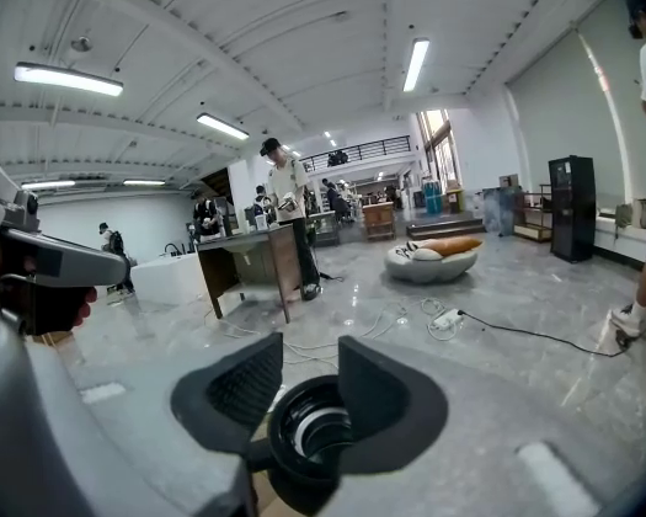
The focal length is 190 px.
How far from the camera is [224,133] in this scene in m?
3.041

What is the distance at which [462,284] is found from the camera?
1.470 m

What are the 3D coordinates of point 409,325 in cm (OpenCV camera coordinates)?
(57.1, 44.6, 116.6)

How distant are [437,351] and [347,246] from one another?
2.945m

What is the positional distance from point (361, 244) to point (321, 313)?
2452mm

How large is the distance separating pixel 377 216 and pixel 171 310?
147.09 inches

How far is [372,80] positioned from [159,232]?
6571mm

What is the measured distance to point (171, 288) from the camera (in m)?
2.037

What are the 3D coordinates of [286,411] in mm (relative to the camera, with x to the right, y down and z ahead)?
(-30, 137, 140)

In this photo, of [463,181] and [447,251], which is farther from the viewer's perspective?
[463,181]

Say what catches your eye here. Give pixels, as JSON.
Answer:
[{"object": "teapot", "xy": [284, 444]}]

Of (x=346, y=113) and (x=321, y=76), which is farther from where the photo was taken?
(x=346, y=113)

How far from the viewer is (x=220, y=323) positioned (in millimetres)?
1554

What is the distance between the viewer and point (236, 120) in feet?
8.815

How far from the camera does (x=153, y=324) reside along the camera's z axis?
1577 mm

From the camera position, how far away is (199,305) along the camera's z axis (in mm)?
1973

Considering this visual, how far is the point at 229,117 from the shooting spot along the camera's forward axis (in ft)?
8.349

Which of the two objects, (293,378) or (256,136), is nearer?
(293,378)
